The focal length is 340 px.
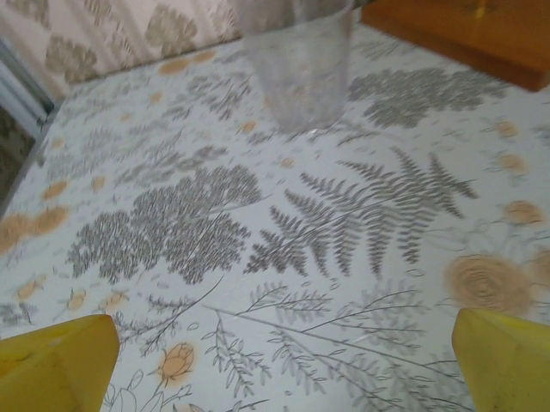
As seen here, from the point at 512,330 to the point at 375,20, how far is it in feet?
1.271

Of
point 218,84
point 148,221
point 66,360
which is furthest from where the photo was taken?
point 218,84

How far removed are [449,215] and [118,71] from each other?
0.458 metres

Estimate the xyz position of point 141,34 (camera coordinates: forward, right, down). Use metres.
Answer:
(0.432, -0.178, -0.224)

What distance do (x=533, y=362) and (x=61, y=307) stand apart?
259 millimetres

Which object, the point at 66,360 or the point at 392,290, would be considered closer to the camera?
the point at 66,360

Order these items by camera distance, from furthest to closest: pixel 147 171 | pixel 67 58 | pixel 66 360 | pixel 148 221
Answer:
pixel 67 58, pixel 147 171, pixel 148 221, pixel 66 360

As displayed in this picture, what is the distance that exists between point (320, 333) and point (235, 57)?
345 millimetres

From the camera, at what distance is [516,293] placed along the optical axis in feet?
0.569

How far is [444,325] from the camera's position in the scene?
6.73 inches

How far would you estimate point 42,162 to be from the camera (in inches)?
13.69

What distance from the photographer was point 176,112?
35.4 centimetres

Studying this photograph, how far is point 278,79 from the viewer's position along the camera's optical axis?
0.811 ft

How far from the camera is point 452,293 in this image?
180 millimetres

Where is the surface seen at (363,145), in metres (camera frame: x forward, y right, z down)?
(0.266, 0.068, -0.049)

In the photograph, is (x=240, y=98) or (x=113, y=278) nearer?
(x=113, y=278)

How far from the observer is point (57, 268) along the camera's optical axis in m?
0.250

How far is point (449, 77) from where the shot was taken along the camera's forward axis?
296mm

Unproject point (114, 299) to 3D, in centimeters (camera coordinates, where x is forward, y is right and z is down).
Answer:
(22.2, -10.9, 6.3)

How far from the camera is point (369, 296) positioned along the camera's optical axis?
189 mm

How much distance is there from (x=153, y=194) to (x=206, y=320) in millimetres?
128

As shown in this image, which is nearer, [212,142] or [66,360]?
[66,360]
